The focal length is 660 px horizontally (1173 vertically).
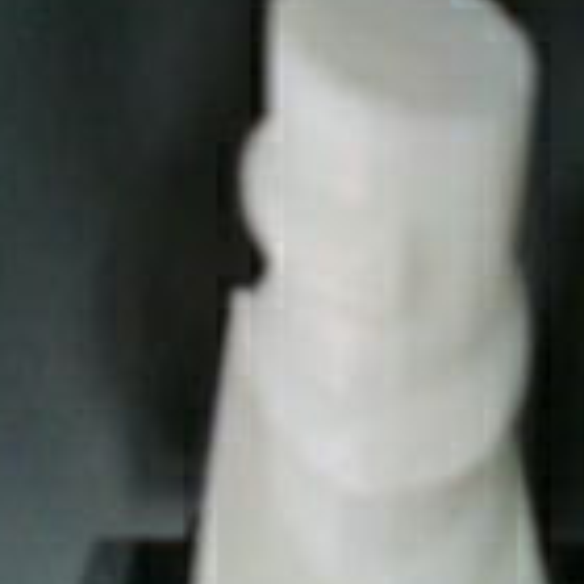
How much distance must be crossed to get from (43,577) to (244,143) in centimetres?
4.6

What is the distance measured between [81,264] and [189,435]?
0.018m

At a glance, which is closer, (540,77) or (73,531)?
(540,77)

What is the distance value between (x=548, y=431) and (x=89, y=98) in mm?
59

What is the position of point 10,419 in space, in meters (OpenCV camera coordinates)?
(-0.035, 0.009, 0.085)

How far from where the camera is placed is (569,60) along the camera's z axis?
0.067 m

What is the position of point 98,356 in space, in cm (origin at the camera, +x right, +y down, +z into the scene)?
(-2.3, 0.4, 8.1)

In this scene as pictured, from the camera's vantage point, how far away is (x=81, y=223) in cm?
7.6

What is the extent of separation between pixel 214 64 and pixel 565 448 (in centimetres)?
5.1

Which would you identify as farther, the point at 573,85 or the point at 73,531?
the point at 73,531

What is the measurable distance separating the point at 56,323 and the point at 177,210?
0.68 inches

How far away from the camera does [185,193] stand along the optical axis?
0.074 metres

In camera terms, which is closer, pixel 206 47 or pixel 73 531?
pixel 206 47

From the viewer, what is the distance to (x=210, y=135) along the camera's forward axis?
0.235 ft

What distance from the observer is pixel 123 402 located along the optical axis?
83 mm

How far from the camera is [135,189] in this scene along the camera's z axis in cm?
7.4

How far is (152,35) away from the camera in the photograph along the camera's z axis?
0.225ft

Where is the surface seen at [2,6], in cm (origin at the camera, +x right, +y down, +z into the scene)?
(-3.0, -1.6, 6.8)

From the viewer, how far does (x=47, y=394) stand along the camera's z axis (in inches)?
3.27

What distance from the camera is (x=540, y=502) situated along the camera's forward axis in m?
0.085
